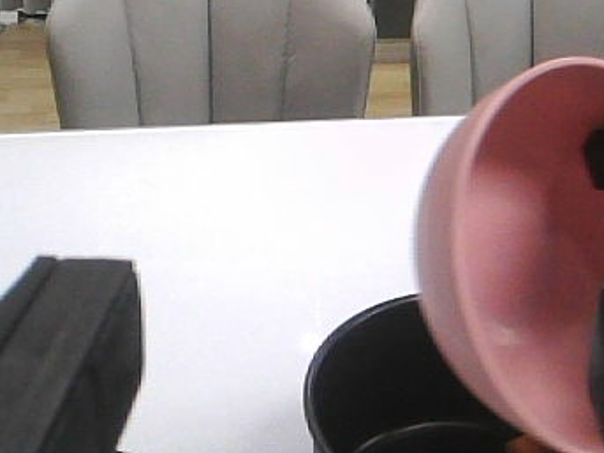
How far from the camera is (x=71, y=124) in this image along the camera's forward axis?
4.244 ft

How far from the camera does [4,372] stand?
0.299 ft

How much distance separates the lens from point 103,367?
0.100 m

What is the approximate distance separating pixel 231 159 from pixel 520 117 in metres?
0.553

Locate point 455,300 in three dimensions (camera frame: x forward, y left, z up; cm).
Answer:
(26.0, -4.6, -2.2)

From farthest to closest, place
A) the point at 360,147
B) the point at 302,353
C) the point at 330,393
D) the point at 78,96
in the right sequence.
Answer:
the point at 78,96 > the point at 360,147 > the point at 302,353 > the point at 330,393

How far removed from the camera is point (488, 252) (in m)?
0.332

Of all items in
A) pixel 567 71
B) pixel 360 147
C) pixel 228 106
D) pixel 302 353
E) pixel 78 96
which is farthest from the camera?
pixel 228 106

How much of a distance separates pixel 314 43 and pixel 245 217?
2.099 ft

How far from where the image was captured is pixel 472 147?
0.263m

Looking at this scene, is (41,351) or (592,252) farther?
(592,252)

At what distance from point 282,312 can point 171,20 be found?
0.832 meters

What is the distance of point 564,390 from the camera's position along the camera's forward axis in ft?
1.015

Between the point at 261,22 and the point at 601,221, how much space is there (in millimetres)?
1078

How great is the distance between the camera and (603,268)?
1.114 feet

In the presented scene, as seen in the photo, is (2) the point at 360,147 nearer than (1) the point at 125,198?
No

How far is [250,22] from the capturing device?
1.354m

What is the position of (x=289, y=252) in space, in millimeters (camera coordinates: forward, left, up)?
(693, 10, -21)

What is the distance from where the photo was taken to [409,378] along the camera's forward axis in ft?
1.632

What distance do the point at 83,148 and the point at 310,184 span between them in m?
0.233

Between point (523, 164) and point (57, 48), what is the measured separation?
102.1 centimetres

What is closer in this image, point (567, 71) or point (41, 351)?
point (41, 351)

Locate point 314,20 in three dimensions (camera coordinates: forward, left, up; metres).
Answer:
(1.309, -0.018, 0.317)
